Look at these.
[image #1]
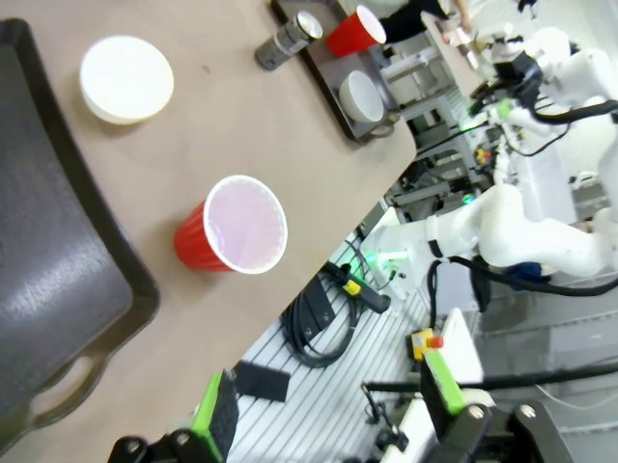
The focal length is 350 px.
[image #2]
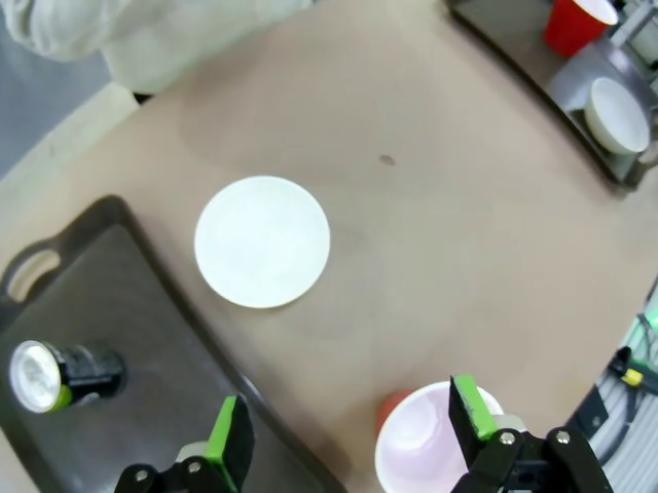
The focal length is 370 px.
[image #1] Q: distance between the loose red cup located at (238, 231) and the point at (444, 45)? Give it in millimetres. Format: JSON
{"result_mm": 1936}
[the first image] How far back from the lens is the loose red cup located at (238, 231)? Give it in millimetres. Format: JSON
{"result_mm": 398}
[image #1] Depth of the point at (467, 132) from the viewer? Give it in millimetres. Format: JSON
{"result_mm": 2079}
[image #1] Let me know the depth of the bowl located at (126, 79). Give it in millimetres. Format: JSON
{"result_mm": 317}
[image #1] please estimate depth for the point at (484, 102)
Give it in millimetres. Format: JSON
{"result_mm": 583}
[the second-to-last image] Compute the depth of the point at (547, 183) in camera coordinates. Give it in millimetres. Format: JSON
{"result_mm": 1833}
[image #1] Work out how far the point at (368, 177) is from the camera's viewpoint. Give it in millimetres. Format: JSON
{"result_mm": 713}
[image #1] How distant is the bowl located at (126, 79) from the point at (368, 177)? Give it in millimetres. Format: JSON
{"result_mm": 511}
